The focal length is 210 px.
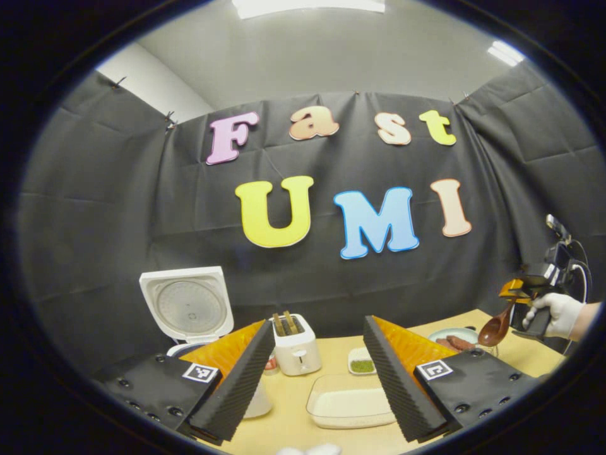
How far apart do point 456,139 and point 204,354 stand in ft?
4.45

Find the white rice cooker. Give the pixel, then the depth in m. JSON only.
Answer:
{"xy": [187, 309], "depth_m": 0.480}

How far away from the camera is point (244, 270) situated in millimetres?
848

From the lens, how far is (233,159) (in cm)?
93.4

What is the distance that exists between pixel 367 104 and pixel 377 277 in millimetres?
1047

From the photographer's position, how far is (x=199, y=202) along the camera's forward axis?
35.57 inches

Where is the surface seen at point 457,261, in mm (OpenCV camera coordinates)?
(735, 183, 742)

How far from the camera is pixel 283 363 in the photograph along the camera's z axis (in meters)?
0.49

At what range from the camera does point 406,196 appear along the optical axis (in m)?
0.82

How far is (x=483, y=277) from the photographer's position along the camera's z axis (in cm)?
70.7

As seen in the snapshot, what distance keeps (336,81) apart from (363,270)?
8.317 ft

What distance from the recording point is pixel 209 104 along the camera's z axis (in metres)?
2.21

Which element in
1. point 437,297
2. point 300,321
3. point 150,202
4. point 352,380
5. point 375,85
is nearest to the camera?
point 352,380

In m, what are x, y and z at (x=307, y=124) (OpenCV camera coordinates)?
(0.016, -0.616, 0.934)

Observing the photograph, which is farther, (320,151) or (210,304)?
(320,151)

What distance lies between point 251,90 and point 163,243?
2462mm

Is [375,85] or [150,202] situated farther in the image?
[375,85]

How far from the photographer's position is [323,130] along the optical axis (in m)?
0.92
